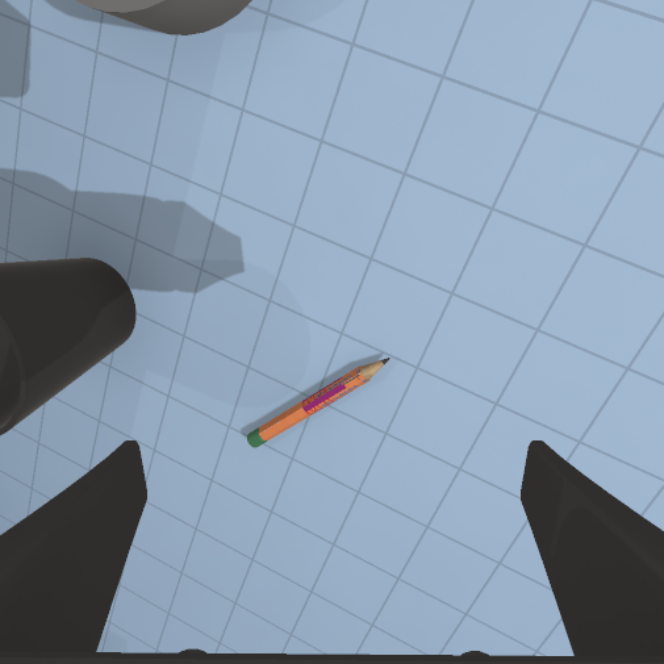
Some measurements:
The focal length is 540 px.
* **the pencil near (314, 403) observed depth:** 12 inches
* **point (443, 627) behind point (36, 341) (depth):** 4 inches
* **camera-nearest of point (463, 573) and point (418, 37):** point (418, 37)
